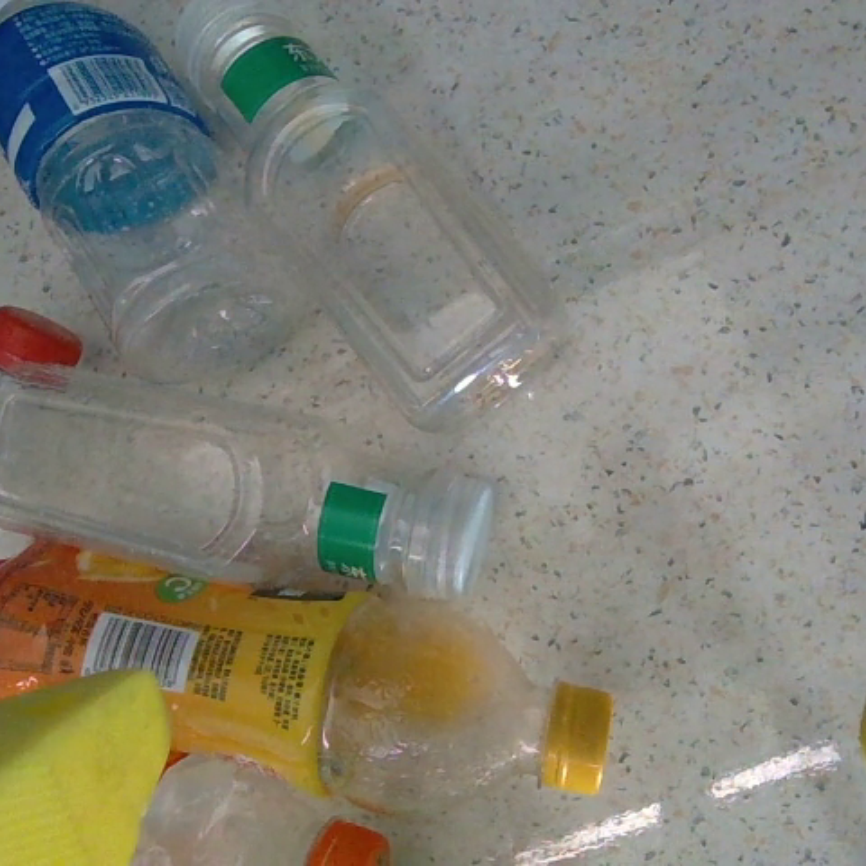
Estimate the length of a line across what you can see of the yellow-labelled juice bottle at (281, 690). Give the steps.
Real span: about 5.1 cm
Edge pixels: (270, 767), (296, 591)
Span in the image = sqrt((296 - 270)^2 + (767 - 591)^2) = 178 px
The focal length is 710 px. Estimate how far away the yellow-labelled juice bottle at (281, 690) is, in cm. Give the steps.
Distance from the camera = focal length * real span / span in the image = 710 * 5.1 / 178 = 20.3 cm
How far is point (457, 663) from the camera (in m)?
0.207
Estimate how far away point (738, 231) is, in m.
0.243
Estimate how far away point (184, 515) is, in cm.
21.3
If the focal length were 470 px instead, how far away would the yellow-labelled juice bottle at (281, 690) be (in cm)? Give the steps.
Distance from the camera = focal length * real span / span in the image = 470 * 5.1 / 178 = 13.5 cm
